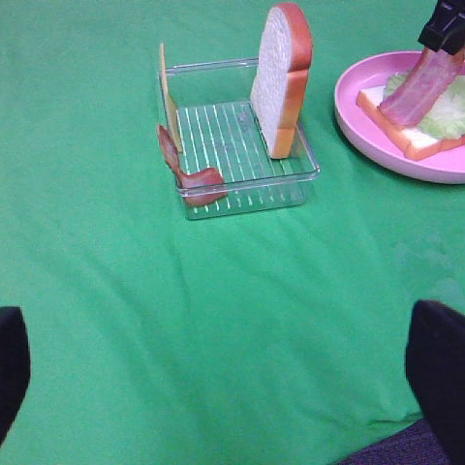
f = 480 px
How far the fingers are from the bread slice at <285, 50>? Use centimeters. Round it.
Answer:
37cm
